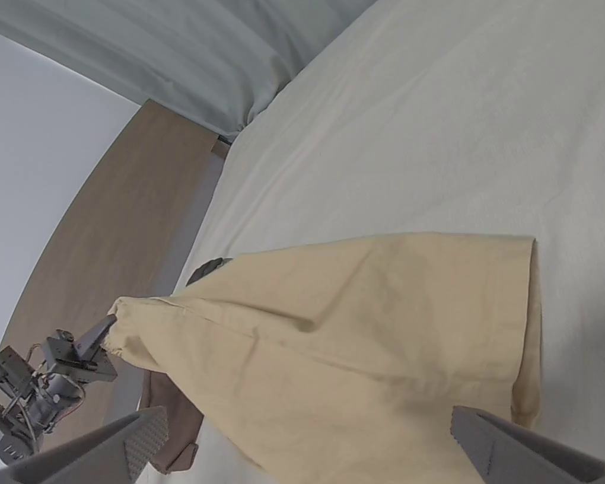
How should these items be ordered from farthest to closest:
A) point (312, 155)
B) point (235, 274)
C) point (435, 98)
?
point (312, 155)
point (435, 98)
point (235, 274)

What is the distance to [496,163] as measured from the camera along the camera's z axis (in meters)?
0.249

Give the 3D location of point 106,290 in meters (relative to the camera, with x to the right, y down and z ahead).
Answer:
(-0.672, 0.161, 0.938)

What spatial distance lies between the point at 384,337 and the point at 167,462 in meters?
0.497

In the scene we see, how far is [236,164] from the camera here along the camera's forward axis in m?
1.161

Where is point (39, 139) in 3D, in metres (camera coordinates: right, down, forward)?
(-1.087, -0.435, 1.005)

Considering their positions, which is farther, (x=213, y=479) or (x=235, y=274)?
(x=213, y=479)

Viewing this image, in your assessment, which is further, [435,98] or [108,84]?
[108,84]

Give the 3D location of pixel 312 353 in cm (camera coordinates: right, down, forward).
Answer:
(0.7, 7.9, 21.0)

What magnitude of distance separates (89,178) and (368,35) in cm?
108.4

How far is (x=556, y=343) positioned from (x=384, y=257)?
0.445 feet

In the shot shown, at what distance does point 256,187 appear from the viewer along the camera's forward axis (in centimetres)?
79.8

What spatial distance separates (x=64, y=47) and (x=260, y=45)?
3.009 ft

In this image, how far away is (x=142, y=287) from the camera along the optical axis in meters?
1.015

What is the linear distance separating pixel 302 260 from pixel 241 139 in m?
1.184

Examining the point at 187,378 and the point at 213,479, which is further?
the point at 213,479

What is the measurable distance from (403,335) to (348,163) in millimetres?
332

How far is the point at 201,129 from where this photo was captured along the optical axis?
141.1 cm

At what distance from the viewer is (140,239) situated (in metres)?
1.075

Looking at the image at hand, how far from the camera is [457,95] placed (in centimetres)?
33.4

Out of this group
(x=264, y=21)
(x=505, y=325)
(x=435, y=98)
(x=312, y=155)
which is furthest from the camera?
(x=264, y=21)

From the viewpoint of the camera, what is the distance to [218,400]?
0.232 meters

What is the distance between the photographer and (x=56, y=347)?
316mm
